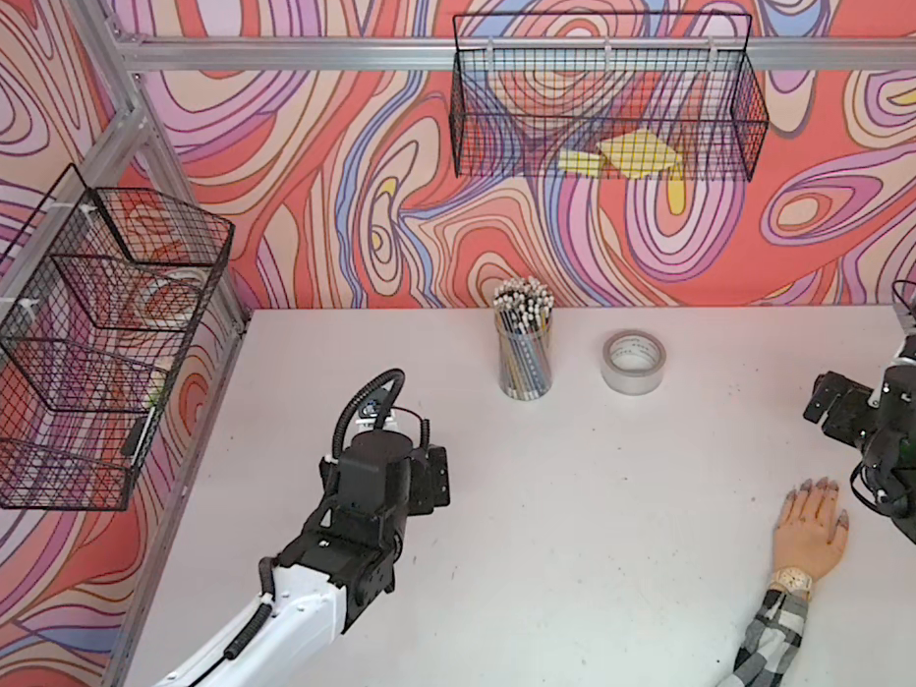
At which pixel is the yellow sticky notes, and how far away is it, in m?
(633, 153), 0.932 m
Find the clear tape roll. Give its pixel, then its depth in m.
(631, 361), 1.151 m
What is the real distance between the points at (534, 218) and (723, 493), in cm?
51.1
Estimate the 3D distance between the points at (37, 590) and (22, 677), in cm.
9.0
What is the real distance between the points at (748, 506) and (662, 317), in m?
0.392
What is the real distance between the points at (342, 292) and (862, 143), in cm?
85.0
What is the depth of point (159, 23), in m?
0.893
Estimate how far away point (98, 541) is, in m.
0.898
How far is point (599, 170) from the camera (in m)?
0.862
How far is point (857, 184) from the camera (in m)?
1.093
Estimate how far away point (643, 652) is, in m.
0.871
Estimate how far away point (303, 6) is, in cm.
89.1
